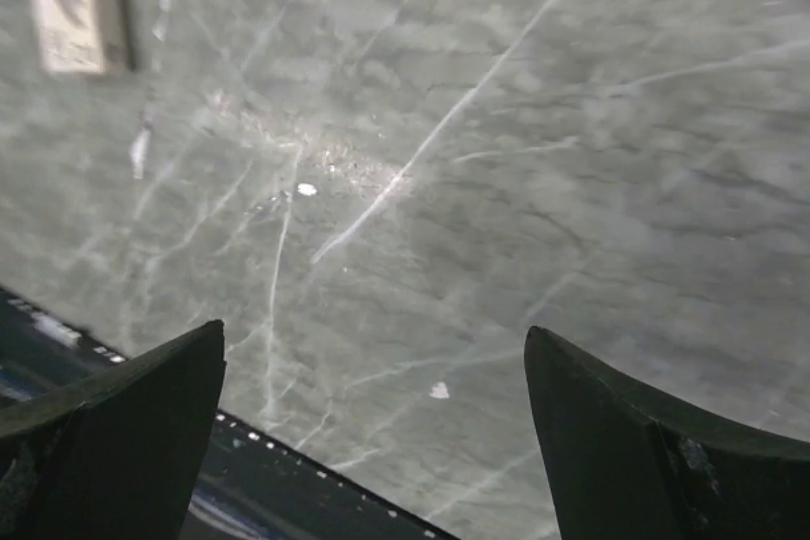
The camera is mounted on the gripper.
Estimate how much forward motion is left before the fingertips draw even with the small white box at pixel (78, 8).
about 5.5 in
Is the target, the small white box at pixel (78, 8), left or right of where the fingers are?
left
